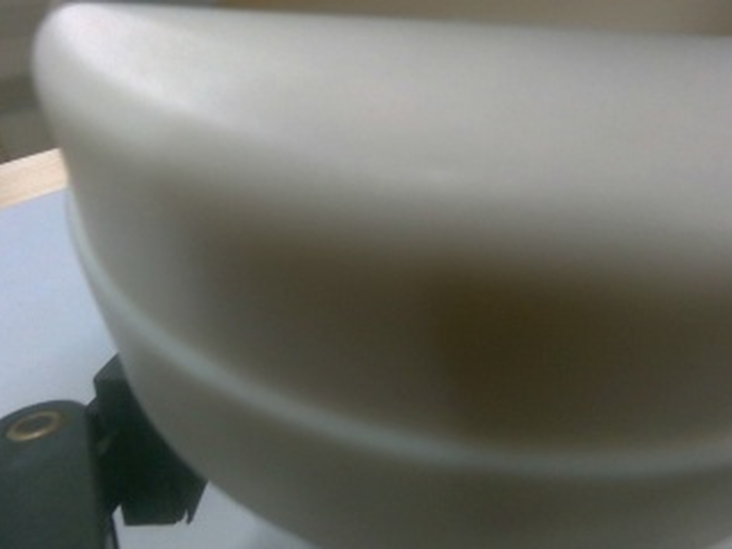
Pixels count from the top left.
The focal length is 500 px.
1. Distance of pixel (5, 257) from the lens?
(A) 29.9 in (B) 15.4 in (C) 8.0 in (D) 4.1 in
(C) 8.0 in
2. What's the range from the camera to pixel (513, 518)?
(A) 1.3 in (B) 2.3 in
(B) 2.3 in
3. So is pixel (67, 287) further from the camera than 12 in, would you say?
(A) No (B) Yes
(A) No
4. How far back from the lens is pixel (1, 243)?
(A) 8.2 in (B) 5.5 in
(A) 8.2 in
